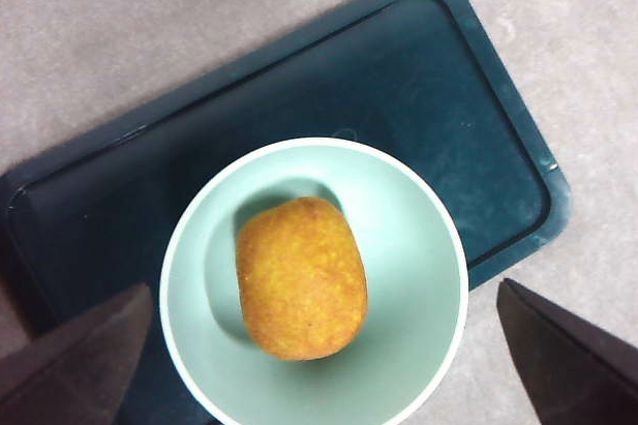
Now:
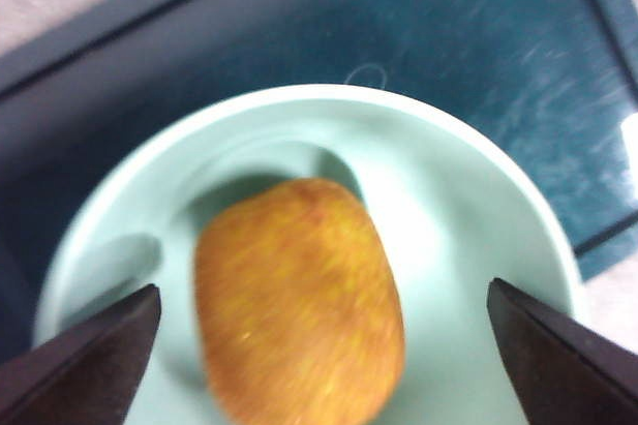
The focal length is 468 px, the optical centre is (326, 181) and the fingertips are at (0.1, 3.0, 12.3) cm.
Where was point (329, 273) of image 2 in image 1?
[320, 247]
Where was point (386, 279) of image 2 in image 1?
[355, 255]
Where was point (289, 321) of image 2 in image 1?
[296, 275]
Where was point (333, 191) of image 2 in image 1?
[322, 202]
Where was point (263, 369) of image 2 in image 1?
[280, 306]
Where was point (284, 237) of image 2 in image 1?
[294, 226]
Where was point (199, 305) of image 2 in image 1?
[240, 271]
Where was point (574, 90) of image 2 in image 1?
[481, 147]
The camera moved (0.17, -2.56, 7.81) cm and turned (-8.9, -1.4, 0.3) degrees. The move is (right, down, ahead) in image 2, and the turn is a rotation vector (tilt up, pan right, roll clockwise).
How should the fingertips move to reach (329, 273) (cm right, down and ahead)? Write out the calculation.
Same point in image 1: (320, 247)
Lens distortion: small
With the camera's turn undone = (320, 247) rotated by (8.9, 1.4, -0.3) degrees = (332, 174)
Shift in y = 174 - 273 = -99 px
Pixels from centre = 174 - 181 = -7 px
Depth = (focal length * move down - pixels from centre * move ahead) / shift = (468 * (-2.56) - (-7) * 7.81) / (-99) = (-1198.08 - (-54.67)) / (-99) = -1143.41 / (-99) = 11.5 cm
Right of the camera = (x - centre x) * depth / focal length = (329 - 326) * 11.5 / 468 = 0.1 cm
Down from the camera = (y - centre y) * depth / focal length = (273 - 181) * 11.5 / 468 = 2.3 cm
From the fingertips = (right, down, depth) - fingertips = (0.1, 2.3, 11.5) - (0.1, 3.0, 12.3) = (0.0, -0.7, -0.8) cm
Between the fingers? yes
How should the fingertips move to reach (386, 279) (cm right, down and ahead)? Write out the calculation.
Same point in image 1: (355, 255)
Lens distortion: small
With the camera's turn undone = (355, 255) rotated by (8.9, 1.4, -0.3) degrees = (366, 182)
Shift in y = 182 - 279 = -97 px
Pixels from centre = 182 - 181 = 1 px
Depth = (focal length * move down - pixels from centre * move ahead) / shift = (468 * (-2.56) - 1 * 7.81) / (-97) = (-1198.08 - 7.81) / (-97) = -1205.89 / (-97) = 12.4 cm
Right of the camera = (x - centre x) * depth / focal length = (386 - 326) * 12.4 / 468 = 1.6 cm
Down from the camera = (y - centre y) * depth / focal length = (279 - 181) * 12.4 / 468 = 2.6 cm
From the fingertips = (right, down, depth) - fingertips = (1.6, 2.6, 12.4) - (0.1, 3.0, 12.3) = (1.5, -0.4, 0.1) cm
Between the fingers? yes
